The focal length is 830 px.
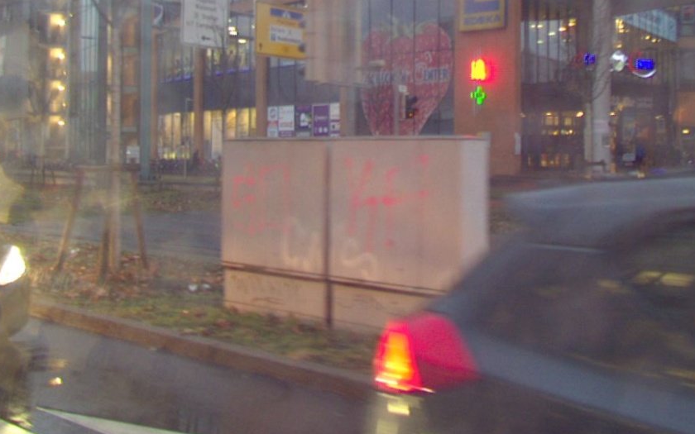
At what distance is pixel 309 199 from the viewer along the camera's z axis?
6440 millimetres

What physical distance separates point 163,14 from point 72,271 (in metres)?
54.6

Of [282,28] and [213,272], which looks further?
[282,28]

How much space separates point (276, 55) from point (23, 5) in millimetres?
50754

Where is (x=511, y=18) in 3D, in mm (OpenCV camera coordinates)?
(7725, -9117, 39040)

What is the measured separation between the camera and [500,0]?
128 feet

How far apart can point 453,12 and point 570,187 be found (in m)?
40.5

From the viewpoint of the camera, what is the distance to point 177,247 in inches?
557

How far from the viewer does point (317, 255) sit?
21.0ft

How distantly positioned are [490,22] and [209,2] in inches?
600

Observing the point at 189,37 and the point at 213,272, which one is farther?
the point at 189,37

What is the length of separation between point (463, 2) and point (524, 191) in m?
39.9

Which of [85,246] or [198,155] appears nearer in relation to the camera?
[85,246]

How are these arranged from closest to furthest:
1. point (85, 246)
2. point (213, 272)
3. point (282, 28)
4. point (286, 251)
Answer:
point (286, 251)
point (213, 272)
point (85, 246)
point (282, 28)

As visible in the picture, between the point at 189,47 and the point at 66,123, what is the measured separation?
49.5m

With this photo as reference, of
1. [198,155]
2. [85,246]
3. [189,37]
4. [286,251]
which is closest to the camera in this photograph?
[286,251]

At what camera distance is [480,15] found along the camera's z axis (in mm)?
39757

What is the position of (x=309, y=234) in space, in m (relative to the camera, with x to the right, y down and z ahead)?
(-0.31, 0.13, 6.44)

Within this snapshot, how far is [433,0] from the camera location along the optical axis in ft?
138

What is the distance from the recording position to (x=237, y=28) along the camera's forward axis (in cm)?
3227

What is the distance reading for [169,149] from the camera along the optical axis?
61203 millimetres

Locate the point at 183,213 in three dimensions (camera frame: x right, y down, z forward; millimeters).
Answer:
(-4488, -78, 22256)

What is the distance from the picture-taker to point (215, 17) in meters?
30.4
